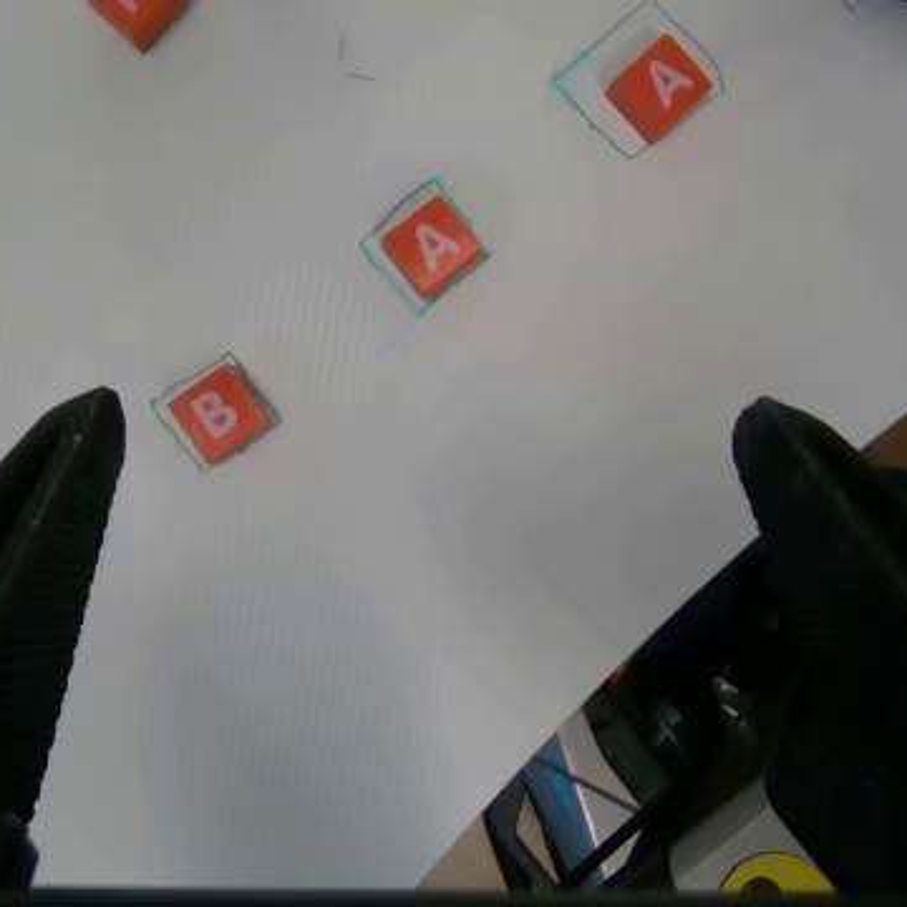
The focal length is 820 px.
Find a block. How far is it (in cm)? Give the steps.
Location: (658, 89)
Edge pixels: (634, 64), (686, 115)
Size in pixels = sqrt((686 - 634)**2 + (115 - 64)**2) = 73 px
True size ~ 3.0 cm
Depth = focal length * true size / size in pixels = 820 * 3.0 / 73 = 33.7 cm
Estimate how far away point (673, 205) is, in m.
0.346
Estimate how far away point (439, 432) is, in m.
0.342
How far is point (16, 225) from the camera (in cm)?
33.5
